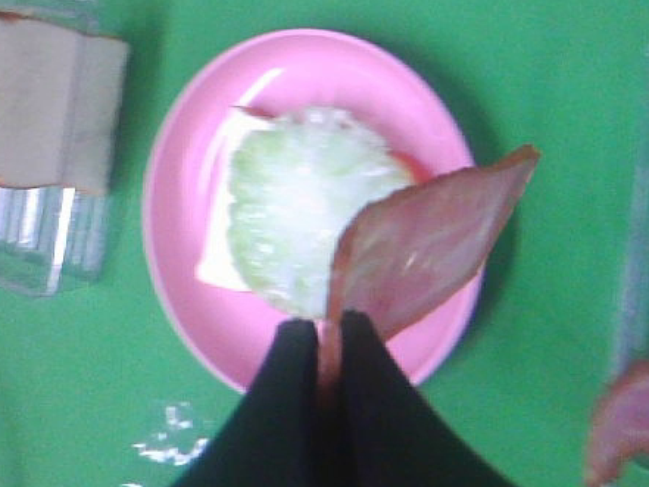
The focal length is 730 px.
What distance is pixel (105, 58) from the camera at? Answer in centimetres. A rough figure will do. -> 46cm
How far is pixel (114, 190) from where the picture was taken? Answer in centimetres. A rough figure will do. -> 50cm
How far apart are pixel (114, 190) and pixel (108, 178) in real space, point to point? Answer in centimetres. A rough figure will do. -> 1cm
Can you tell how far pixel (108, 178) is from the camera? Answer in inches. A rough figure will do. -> 19in
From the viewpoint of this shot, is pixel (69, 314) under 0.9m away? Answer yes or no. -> yes
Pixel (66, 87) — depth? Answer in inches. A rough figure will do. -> 17in
